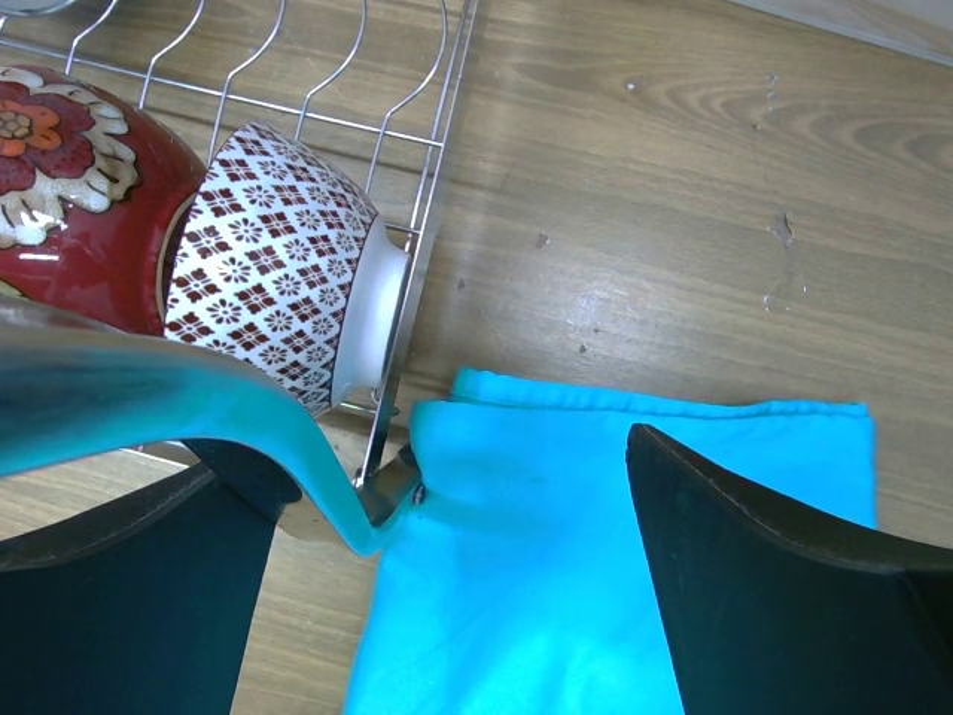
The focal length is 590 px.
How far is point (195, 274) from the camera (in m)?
0.164
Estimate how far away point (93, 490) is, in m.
0.322
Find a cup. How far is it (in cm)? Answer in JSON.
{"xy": [289, 268], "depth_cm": 17.5}
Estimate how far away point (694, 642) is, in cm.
10.3
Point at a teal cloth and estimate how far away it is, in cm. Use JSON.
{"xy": [514, 607], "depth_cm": 27.4}
